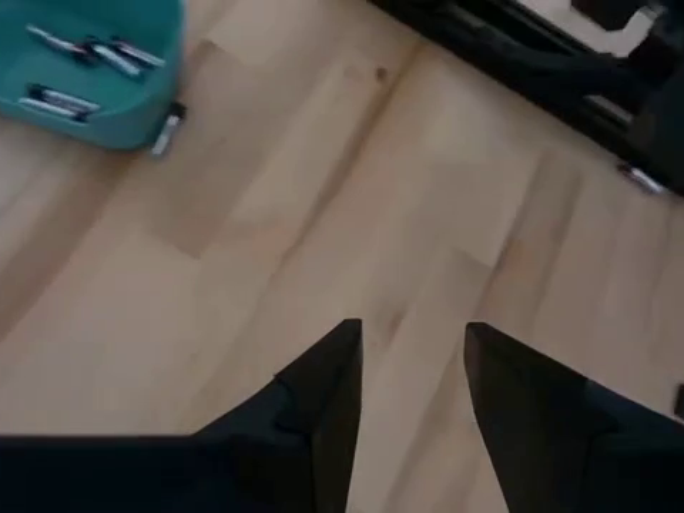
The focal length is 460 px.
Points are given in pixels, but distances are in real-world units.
Question: What's the length of the vector from the spot at pixel (636, 180) to the spot at pixel (358, 104)?
Answer: The actual distance between the spot at pixel (636, 180) and the spot at pixel (358, 104) is close to 10.2 in.

Question: How far does the camera sit from the spot at pixel (358, 104)?
Answer: The spot at pixel (358, 104) lies at roughly 14.5 in from the camera.

Question: depth from camera for the spot at pixel (50, 64)
Answer: The z-distance from the camera to the spot at pixel (50, 64) is 12.8 in.

Question: How much further from the camera does the spot at pixel (636, 180) appear to be than the spot at pixel (79, 248)?
Answer: With the spot at pixel (79, 248) set to zero depth, the spot at pixel (636, 180) sits at 4.0 in.

